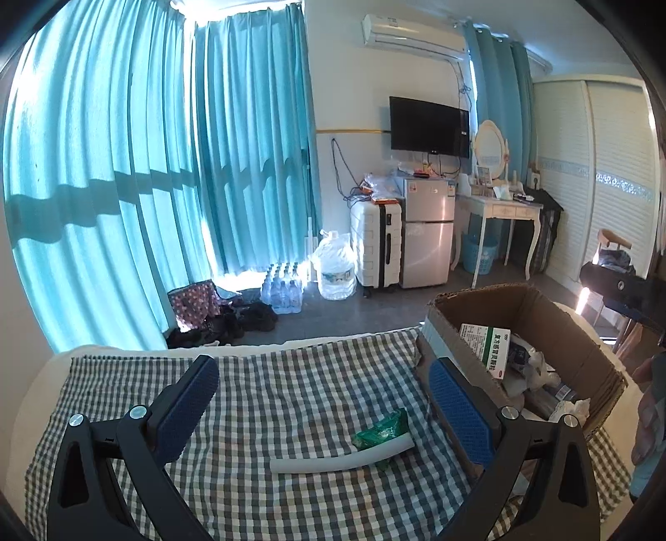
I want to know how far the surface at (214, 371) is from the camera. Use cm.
Roughly 10.4 cm.

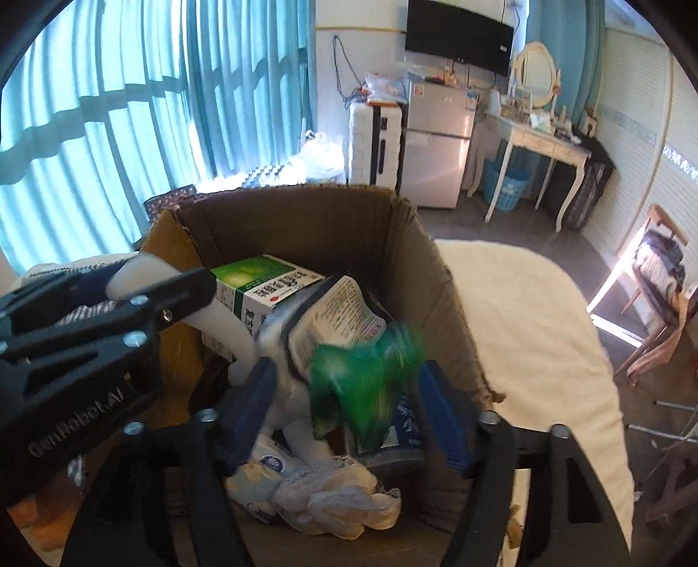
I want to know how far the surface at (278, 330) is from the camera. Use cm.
Roughly 15.8 cm.

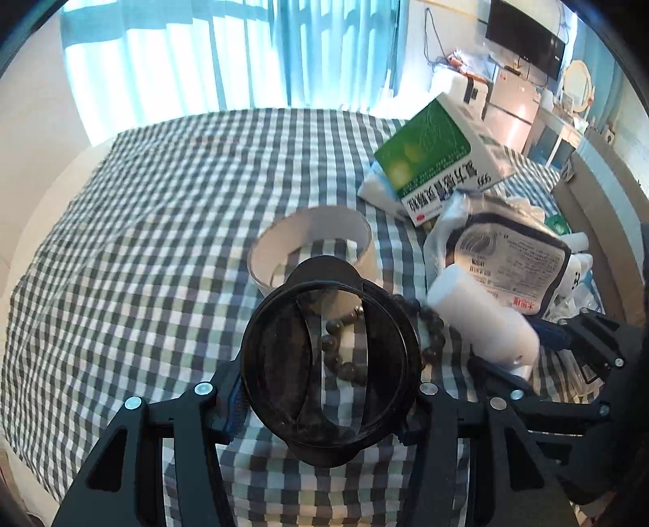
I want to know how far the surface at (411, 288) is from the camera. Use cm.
Roughly 17.7 cm.

